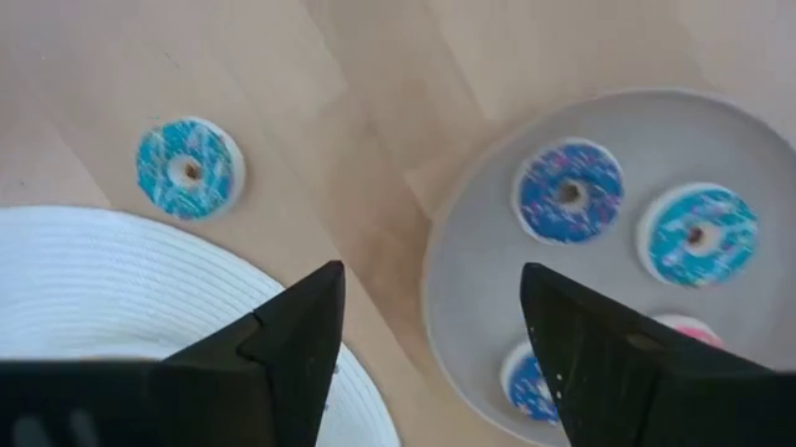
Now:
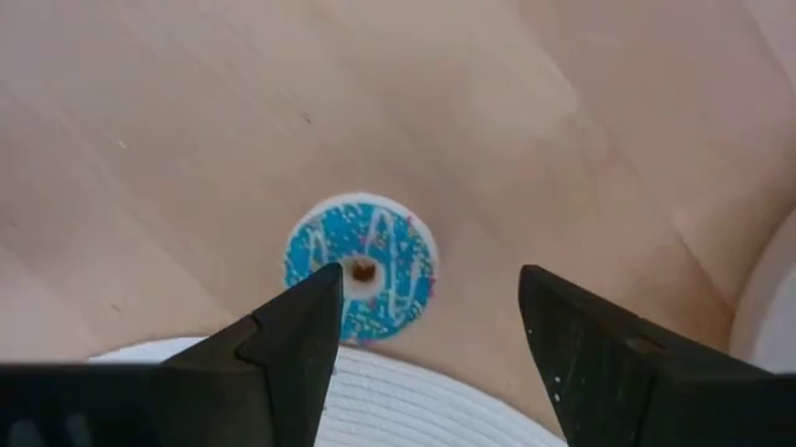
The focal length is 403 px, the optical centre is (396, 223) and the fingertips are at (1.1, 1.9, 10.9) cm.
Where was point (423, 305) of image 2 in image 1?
[222, 195]
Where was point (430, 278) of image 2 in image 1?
[230, 177]
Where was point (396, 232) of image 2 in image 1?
[209, 143]
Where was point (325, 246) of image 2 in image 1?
[163, 145]
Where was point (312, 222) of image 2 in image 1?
[158, 129]
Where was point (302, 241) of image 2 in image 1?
[149, 140]
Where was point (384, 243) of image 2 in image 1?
[200, 148]
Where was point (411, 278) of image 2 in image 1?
[214, 174]
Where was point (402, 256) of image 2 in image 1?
[210, 158]
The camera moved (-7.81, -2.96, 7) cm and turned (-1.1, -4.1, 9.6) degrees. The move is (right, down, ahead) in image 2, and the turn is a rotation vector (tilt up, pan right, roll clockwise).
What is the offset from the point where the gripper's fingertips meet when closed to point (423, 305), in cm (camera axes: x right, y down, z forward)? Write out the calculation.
Match in image 1: (222, 195)
Lens distortion: small
Corrected for the turn = (222, 195) rotated by (1.1, 4.1, -9.6) degrees = (252, 214)
Shift in x = 252 - 423 = -171 px
Pixels from centre = 252 - 396 = -144 px
Depth = (focal length * move right - pixels from centre * move ahead) / shift = (403 * (-7.81) - (-144) * 7) / (-171) = (-3147.43 - (-1008)) / (-171) = -2139.43 / (-171) = 12.5 cm
Right of the camera = (x - centre x) * depth / focal length = (423 - 396) * 12.5 / 403 = 0.8 cm
Down from the camera = (y - centre y) * depth / focal length = (305 - 223) * 12.5 / 403 = 2.5 cm
Offset = (right, down, depth) - fingertips = (0.8, 2.5, 12.5) - (1.1, 1.9, 10.9) = (-0.3, 0.6, 1.6) cm
Between the fingers? maybe
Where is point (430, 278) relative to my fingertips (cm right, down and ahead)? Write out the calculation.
Match in image 1: (230, 177)
Lens distortion: small
Corrected for the turn = (230, 177) rotated by (1.1, 4.1, -9.6) degrees = (257, 196)
Shift in x = 257 - 430 = -173 px
Pixels from centre = 257 - 396 = -139 px
Depth = (focal length * move right - pixels from centre * move ahead) / shift = (403 * (-7.81) - (-139) * 7) / (-173) = (-3147.43 - (-973)) / (-173) = -2174.43 / (-173) = 12.6 cm
Right of the camera = (x - centre x) * depth / focal length = (430 - 396) * 12.6 / 403 = 1.1 cm
Down from the camera = (y - centre y) * depth / focal length = (278 - 223) * 12.6 / 403 = 1.7 cm
Offset = (right, down, depth) - fingertips = (1.1, 1.7, 12.6) - (1.1, 1.9, 10.9) = (0.0, -0.2, 1.7) cm
Between the fingers? no
